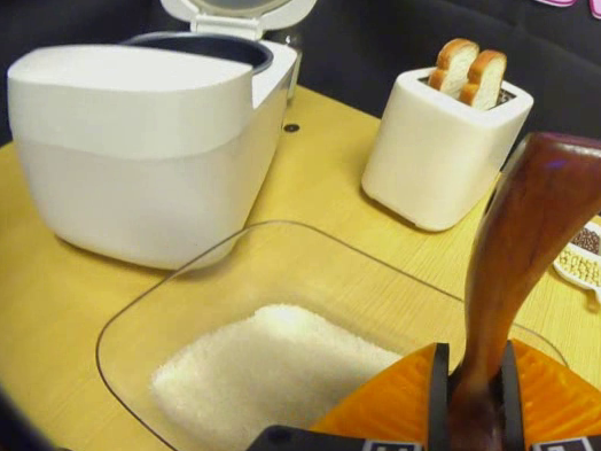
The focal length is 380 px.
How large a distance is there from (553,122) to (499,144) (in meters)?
0.31

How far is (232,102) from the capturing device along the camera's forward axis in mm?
220

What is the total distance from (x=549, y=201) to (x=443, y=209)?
0.31 m

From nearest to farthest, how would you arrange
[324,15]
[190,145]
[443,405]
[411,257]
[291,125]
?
[443,405]
[190,145]
[411,257]
[291,125]
[324,15]

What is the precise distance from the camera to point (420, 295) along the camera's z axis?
32.4 centimetres

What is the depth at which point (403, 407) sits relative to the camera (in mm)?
95

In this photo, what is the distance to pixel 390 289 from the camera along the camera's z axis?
33.0 cm

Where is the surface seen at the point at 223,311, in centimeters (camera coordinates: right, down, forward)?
(-7.2, 8.0, 30.2)

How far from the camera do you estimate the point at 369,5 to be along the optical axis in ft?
1.96

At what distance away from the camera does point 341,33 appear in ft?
2.19

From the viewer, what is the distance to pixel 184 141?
0.22 metres

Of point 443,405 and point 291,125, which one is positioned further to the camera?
point 291,125

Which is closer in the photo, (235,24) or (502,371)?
(502,371)

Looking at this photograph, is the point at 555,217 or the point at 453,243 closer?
the point at 555,217

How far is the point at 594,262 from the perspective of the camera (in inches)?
13.15

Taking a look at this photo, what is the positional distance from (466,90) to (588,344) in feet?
1.06

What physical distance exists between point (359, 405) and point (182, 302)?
0.24m

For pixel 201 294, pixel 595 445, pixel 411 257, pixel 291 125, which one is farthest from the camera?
pixel 291 125

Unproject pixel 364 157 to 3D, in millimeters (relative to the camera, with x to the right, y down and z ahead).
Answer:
(90, -110, 517)

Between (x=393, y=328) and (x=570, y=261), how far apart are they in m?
0.24

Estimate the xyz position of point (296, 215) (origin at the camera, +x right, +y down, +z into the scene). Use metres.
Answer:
(-0.005, -0.013, 0.413)

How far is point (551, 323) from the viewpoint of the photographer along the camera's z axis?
11.17 inches

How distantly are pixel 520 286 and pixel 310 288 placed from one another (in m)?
0.25
